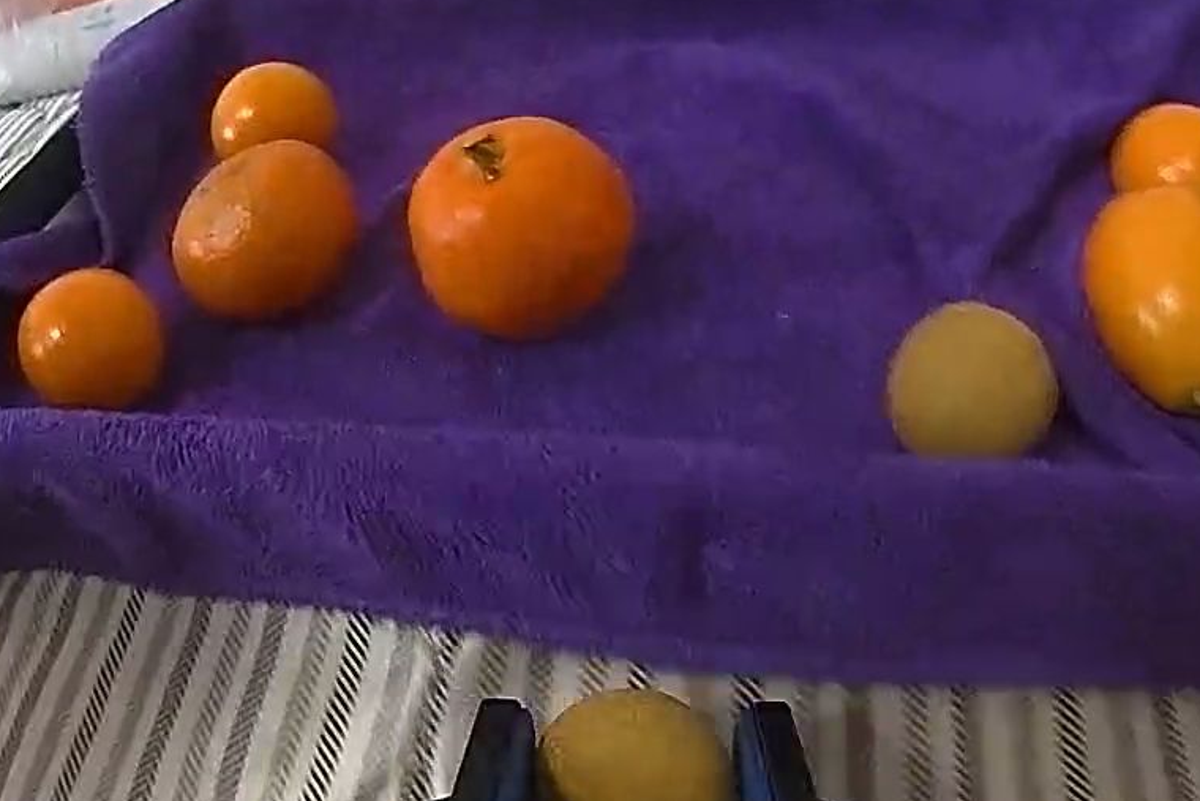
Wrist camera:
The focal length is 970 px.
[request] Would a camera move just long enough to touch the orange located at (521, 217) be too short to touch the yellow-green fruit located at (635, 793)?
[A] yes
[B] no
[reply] [B] no
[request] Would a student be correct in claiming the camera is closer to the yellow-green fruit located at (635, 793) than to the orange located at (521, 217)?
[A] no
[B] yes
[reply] [B] yes
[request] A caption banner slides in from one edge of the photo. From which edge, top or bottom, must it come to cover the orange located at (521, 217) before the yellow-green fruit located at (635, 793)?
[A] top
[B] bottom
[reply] [A] top
